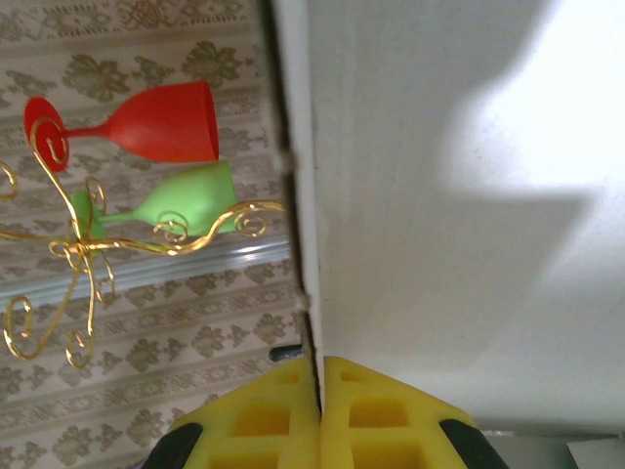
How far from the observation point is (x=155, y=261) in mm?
854

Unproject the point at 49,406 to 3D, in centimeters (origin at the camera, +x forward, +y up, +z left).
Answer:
(74.9, -34.3, 52.8)

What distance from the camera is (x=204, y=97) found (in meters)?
0.370

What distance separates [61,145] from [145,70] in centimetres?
13.1

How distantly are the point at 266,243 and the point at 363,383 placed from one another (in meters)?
0.820

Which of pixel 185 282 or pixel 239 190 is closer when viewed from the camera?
pixel 239 190

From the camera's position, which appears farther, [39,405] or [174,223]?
[39,405]

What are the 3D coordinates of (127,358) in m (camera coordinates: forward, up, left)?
(0.795, -0.260, 0.395)

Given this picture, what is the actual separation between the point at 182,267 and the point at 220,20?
0.583 m

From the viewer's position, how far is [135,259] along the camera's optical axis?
838 mm

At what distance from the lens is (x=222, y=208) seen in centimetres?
41.3

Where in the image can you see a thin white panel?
(440, 195)

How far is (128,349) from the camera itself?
0.804 metres

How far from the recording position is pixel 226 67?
468 millimetres

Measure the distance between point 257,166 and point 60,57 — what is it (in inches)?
12.23

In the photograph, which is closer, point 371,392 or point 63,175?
point 371,392

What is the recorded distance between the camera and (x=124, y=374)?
0.781 meters

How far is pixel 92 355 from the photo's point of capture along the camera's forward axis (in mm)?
794
